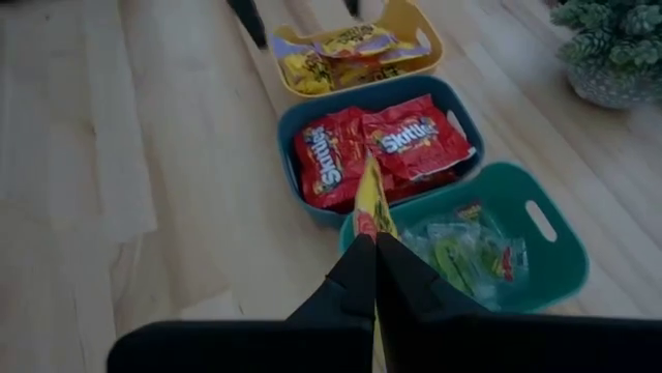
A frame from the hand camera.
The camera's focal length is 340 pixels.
Q1. depth of point (559, 128)
A1. 33.9 cm.

Q2. Given 11 cm, is point (417, 202) nearer the camera than that?
A2. No.

Q3. Looking at this photo, what's the depth of point (87, 288)?
A3. 28.1 cm.

Q4. What is the distance between the camera and point (198, 90)?
A4. 37.4 cm.

Q5. Is point (640, 312) further away from the camera than point (214, 128)?
A5. No.

Q6. What's the z-distance of point (317, 208) from the camera?
A6. 24.8 cm.

Q7. What is the distance between point (417, 202) and point (317, 208), measured point to point?
A7. 8.0 cm.

